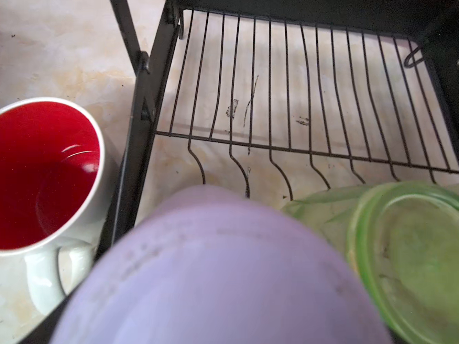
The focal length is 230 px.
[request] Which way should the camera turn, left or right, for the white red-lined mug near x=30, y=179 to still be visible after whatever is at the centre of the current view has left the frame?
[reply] left
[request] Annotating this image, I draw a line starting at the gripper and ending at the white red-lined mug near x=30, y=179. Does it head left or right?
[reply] left
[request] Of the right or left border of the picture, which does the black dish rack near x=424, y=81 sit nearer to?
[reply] right
